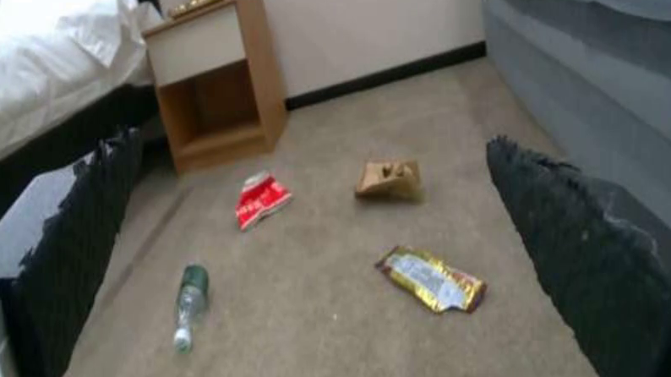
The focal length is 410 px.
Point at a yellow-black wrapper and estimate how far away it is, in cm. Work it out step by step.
Location: (432, 276)
Opposite edges: (382, 258), (476, 305)
Span in the image = sqrt((476 - 382)^2 + (305 - 258)^2) = 105 px
True span: about 19.3 cm
Depth = focal length * true span / span in the image = 410 * 19.3 / 105 = 75.4 cm
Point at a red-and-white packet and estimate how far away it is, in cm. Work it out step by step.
Location: (260, 199)
Opposite edges: (236, 212), (279, 183)
Span in the image = sqrt((279 - 236)^2 + (212 - 183)^2) = 52 px
True span: about 14.3 cm
Depth = focal length * true span / span in the image = 410 * 14.3 / 52 = 112.8 cm
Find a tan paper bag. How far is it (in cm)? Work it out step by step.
Location: (389, 178)
Opposite edges: (358, 181), (420, 181)
Span in the image = 420 - 358 = 62 px
True span: about 14.6 cm
Depth = focal length * true span / span in the image = 410 * 14.6 / 62 = 96.5 cm
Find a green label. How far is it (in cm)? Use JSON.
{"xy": [195, 276], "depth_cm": 86.8}
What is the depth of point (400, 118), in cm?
139.3
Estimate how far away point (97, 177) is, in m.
0.10
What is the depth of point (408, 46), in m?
1.69
